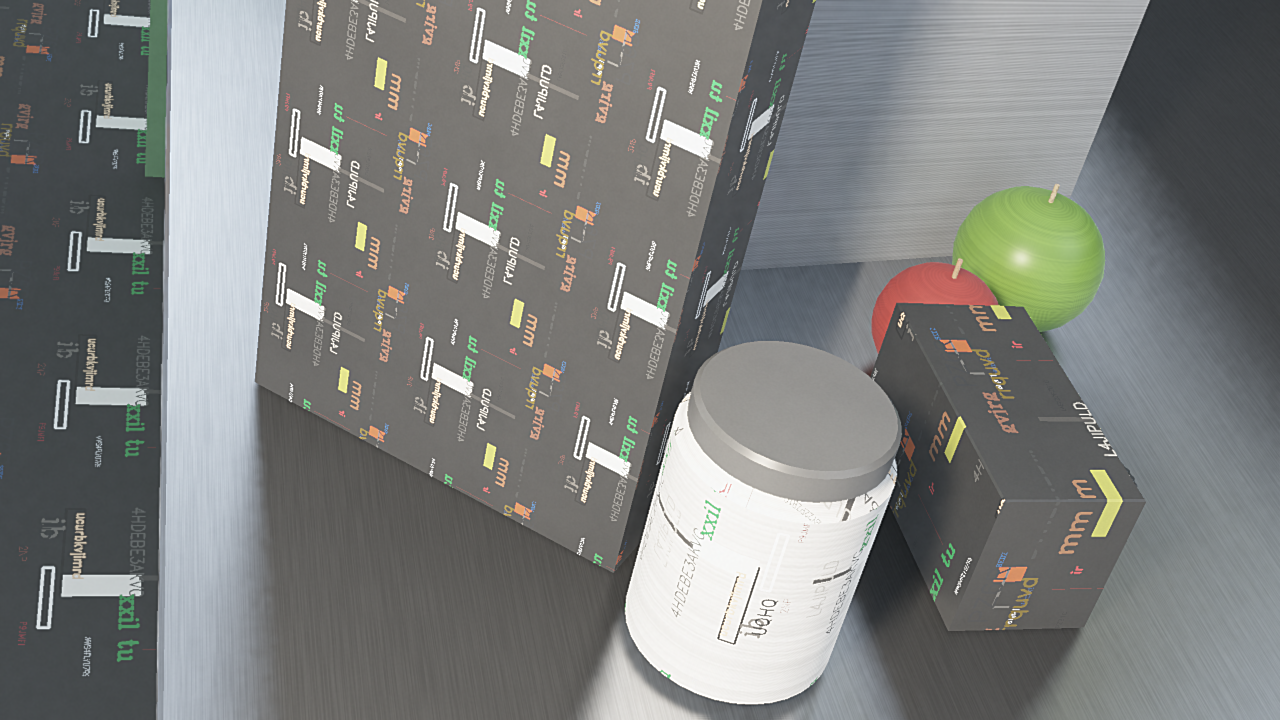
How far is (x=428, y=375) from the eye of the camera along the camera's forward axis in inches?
28.48

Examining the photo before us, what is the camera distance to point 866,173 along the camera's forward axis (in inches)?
36.09

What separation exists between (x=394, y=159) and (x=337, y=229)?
0.049 m

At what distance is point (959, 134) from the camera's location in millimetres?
924

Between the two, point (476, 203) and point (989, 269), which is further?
point (989, 269)

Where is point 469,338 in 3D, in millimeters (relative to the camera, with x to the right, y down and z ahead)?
(-68, -9, 703)

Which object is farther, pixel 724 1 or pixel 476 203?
pixel 476 203

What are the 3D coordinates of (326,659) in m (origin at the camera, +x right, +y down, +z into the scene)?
(-0.117, 0.112, 0.660)

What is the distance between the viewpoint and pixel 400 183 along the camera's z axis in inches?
26.85

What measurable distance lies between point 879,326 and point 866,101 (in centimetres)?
11.7

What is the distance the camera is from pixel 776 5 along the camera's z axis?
0.587m

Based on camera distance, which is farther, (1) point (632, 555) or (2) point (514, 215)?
(1) point (632, 555)

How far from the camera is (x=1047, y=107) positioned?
0.935 m

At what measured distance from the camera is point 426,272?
0.697 meters

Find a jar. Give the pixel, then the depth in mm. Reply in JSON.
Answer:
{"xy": [762, 520], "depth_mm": 620}

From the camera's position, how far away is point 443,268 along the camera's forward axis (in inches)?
27.24

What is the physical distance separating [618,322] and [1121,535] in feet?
0.757

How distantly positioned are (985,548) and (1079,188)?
1.397ft
